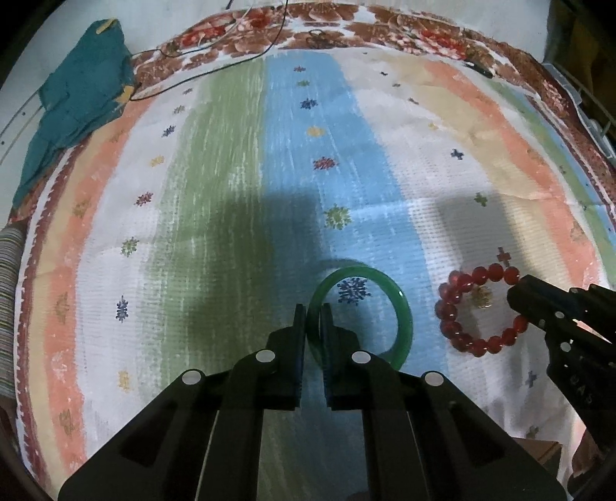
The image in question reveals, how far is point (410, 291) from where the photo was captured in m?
0.155

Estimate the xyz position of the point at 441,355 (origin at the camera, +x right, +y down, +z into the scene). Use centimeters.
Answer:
(8.9, 7.0, 13.5)

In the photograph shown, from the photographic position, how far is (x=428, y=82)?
0.953 feet

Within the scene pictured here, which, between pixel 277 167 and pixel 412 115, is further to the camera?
pixel 412 115

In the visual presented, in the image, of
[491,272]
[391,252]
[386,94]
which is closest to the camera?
[491,272]

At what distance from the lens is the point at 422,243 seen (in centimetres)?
16.8

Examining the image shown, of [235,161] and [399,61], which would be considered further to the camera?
[399,61]

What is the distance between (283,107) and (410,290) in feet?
0.812

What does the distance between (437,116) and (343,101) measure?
0.418ft

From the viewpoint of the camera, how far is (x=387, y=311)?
0.151 m

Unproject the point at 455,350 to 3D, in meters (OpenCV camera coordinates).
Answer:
(0.101, 0.068, 0.135)

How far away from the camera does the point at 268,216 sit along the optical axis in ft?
0.604

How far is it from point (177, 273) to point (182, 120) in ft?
0.750

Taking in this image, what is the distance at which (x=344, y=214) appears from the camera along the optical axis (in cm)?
18.1

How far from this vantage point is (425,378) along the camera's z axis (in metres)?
0.061

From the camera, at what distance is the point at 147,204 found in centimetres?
19.3

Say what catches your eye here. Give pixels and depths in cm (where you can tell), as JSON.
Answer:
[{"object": "green bangle", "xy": [402, 308]}, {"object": "thin cable", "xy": [219, 68]}, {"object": "teal cloth", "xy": [77, 100]}, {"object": "small gold charm", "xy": [481, 299], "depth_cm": 14.7}]

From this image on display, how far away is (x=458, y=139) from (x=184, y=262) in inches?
12.39
